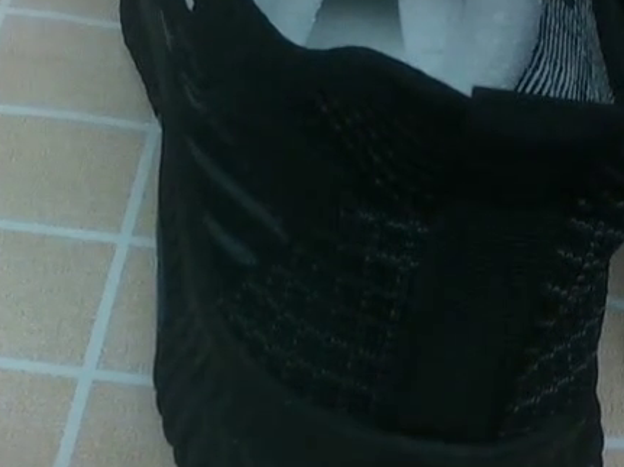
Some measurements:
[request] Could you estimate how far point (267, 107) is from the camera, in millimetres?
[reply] Approximately 214 millimetres.
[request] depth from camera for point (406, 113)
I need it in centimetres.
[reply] Approximately 18.8 centimetres.
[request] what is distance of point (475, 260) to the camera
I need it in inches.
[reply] Approximately 7.9 inches.
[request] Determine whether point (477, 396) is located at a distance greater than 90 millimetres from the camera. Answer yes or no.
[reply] Yes.
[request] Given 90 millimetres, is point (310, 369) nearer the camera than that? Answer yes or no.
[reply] No.
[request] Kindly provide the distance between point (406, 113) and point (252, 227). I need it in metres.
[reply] Approximately 0.046 metres.
